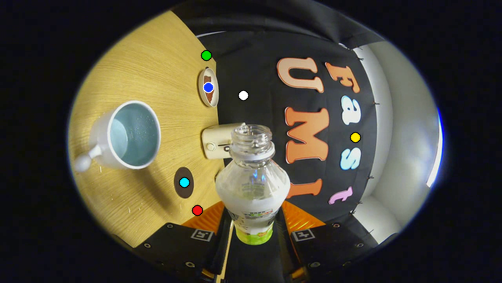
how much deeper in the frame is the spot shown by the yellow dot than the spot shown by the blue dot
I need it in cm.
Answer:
Depth-wise, the spot shown by the yellow dot exceeds the spot shown by the blue dot by 23.5 cm.
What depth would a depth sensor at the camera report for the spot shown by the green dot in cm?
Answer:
Along the camera's viewing axis, the spot shown by the green dot is 52.3 cm out.
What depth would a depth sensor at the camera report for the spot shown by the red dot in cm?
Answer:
From the viewpoint of this photo, the spot shown by the red dot is 31.3 cm away.
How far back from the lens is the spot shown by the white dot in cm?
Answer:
The camera sees the spot shown by the white dot at a depth of 70.4 cm.
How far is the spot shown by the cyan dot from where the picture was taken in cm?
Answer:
In camera coordinates, the spot shown by the cyan dot has a depth of 29.6 cm.
